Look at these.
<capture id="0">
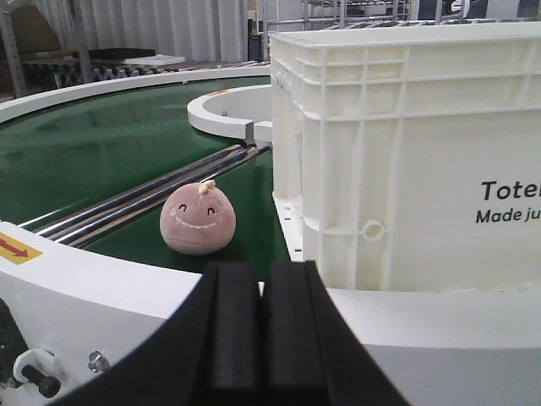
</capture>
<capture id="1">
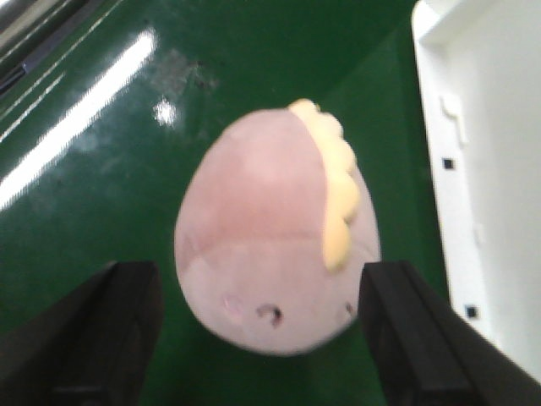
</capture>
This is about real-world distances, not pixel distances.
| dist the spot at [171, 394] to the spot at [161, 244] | 6.8cm |
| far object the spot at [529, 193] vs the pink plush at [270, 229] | The spot at [529, 193] |
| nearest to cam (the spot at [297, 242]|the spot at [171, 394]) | The spot at [297, 242] |
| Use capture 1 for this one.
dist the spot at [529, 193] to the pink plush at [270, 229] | 15.5cm |
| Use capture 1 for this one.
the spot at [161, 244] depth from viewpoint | 20.7cm |
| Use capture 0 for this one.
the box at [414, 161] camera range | 30.3cm |
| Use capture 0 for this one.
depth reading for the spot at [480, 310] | 29.3cm |
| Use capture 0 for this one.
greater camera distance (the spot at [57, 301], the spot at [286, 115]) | The spot at [286, 115] |
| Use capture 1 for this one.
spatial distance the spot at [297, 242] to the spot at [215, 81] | 12.8cm |
